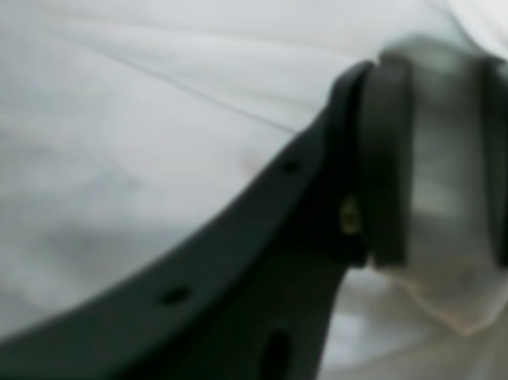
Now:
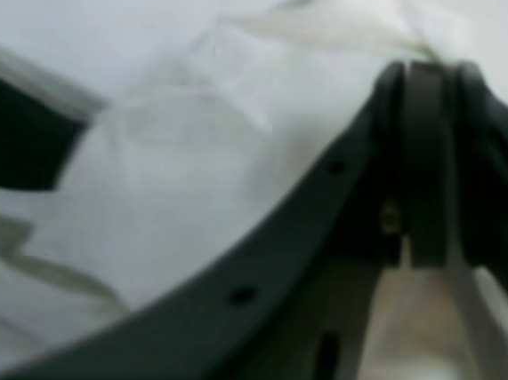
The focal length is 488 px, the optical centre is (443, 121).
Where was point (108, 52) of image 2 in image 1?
out of view
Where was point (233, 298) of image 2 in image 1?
on the gripper
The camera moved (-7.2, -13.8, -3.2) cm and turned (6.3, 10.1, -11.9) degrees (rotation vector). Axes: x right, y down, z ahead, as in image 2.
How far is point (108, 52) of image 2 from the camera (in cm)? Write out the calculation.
Match in image 1: out of view, so can't triangulate
Depth ≈ 17.6 cm
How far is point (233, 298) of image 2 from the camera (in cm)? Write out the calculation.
Match in image 1: it moves with the camera, so can't triangulate
Depth ≈ 5.9 cm
